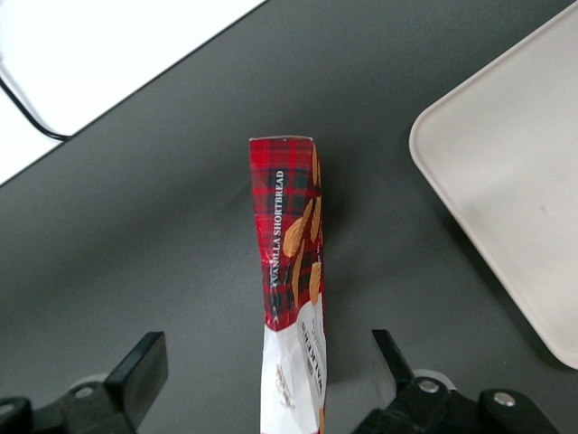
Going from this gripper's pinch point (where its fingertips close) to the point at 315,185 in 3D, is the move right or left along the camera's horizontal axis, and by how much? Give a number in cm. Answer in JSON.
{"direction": "right", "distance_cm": 2.9}

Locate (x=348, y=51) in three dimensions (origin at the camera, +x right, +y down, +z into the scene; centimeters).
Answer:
(5.1, -15.3, 31.4)

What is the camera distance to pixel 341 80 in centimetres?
31.5

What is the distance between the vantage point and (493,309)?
0.309 m

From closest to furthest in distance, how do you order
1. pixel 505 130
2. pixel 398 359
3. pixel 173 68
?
pixel 398 359 < pixel 505 130 < pixel 173 68

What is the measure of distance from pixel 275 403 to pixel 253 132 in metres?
0.225

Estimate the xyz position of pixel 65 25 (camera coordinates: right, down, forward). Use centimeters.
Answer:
(-21.9, -19.0, 33.8)

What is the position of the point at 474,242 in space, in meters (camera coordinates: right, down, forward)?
(0.159, 0.018, 0.302)

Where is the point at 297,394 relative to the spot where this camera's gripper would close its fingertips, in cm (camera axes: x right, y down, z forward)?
(1.6, 5.6, 5.6)

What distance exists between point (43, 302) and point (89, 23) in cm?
27.7

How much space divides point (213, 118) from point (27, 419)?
0.275 metres

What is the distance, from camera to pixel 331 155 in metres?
0.318

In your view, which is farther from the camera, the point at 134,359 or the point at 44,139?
the point at 44,139

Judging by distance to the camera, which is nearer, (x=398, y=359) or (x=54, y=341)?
(x=398, y=359)

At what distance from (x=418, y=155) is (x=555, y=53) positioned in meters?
0.142

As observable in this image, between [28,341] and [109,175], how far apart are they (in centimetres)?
18.8

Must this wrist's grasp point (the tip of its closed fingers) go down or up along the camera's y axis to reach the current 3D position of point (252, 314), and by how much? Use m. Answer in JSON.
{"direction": "down", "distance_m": 0.035}

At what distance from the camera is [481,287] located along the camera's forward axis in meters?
0.310

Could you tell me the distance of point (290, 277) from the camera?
0.224m

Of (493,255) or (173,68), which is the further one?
(173,68)

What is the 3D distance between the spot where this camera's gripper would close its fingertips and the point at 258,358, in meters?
0.186

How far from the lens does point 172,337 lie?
1.109 ft

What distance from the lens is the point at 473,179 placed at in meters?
0.305

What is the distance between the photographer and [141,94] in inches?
13.09

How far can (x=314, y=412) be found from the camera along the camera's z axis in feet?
0.743

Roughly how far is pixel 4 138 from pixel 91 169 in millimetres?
97

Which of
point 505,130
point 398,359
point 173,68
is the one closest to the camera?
point 398,359
